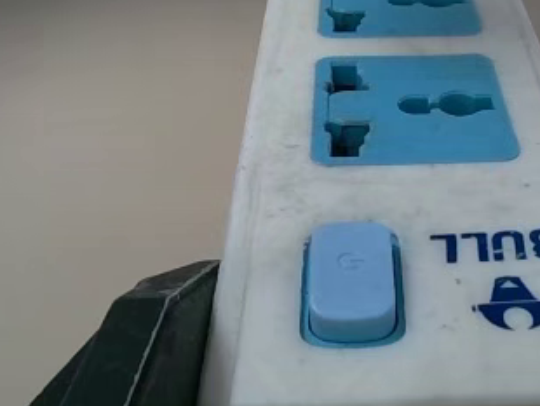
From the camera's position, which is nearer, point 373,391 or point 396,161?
point 373,391

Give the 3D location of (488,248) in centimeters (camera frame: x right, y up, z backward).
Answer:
(2.8, -0.6, -8.5)

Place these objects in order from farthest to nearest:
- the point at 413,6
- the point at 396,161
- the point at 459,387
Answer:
the point at 413,6, the point at 396,161, the point at 459,387

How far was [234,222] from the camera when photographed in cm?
9.6

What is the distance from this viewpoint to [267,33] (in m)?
0.137

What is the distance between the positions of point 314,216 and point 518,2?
78 millimetres

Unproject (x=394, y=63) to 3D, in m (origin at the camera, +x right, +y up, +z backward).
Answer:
(0.023, 0.025, -0.123)

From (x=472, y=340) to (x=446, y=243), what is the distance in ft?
0.052

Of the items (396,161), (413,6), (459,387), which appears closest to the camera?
(459,387)

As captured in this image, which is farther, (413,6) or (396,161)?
(413,6)

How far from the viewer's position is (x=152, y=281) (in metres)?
0.087

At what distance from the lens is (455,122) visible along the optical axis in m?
0.108

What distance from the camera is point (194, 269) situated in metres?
0.092

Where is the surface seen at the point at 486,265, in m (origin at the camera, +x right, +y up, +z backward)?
(0.027, -0.008, -0.083)

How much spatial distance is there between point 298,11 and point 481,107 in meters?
0.046

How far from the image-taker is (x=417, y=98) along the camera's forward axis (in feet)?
0.379

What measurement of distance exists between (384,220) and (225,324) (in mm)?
25

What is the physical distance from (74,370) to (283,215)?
36mm

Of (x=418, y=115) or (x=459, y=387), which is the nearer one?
(x=459, y=387)

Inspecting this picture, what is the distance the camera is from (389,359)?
0.245ft

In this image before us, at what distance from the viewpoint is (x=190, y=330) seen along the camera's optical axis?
0.080 m

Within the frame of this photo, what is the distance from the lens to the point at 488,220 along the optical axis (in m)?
0.089
